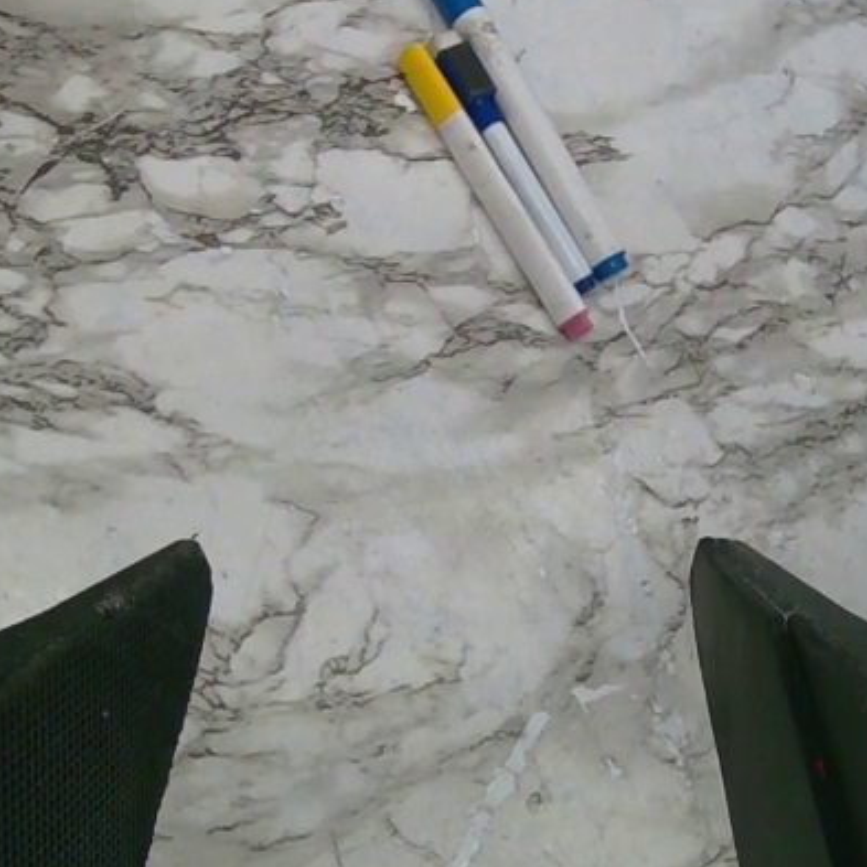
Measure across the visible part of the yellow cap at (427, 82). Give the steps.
Physical size ≈ 2.9 cm
Endpoints: (407, 49), (448, 118)
Size in the image = sqrt((448 - 407)^2 + (118 - 49)^2) = 80 px
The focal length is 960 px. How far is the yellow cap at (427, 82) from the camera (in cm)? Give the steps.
Distance = focal length * physical size / size in the image = 960 * 2.9 / 80 = 34.8 cm
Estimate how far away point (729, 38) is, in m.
0.419
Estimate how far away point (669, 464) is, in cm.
35.7
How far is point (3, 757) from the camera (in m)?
0.085
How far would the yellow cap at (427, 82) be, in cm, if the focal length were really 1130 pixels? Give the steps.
Distance = focal length * physical size / size in the image = 1130 * 2.9 / 80 = 41.0 cm
